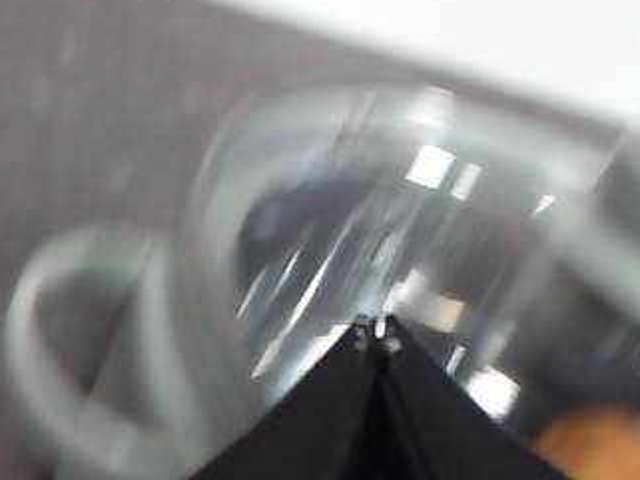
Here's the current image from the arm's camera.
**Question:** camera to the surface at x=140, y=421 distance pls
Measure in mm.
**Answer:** Maybe 216 mm.

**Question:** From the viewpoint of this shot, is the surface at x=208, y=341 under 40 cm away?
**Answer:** Yes

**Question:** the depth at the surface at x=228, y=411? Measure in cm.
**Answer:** Around 20.9 cm.

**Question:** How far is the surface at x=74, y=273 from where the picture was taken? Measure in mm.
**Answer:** It's about 246 mm away.

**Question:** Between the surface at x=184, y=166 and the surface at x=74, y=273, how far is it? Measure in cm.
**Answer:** Around 31.0 cm.

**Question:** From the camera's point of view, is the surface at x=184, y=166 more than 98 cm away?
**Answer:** No

